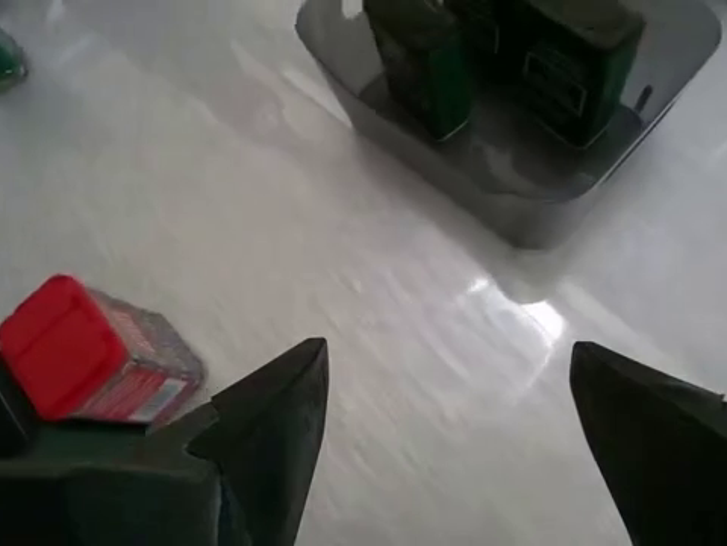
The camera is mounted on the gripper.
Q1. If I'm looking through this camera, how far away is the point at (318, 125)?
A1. 361 mm

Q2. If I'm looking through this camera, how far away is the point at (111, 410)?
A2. 261 mm

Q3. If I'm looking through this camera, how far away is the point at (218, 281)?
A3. 338 mm

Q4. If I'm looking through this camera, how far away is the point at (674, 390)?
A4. 74 mm

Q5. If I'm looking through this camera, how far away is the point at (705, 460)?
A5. 61 mm

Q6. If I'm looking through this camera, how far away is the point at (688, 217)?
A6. 274 mm

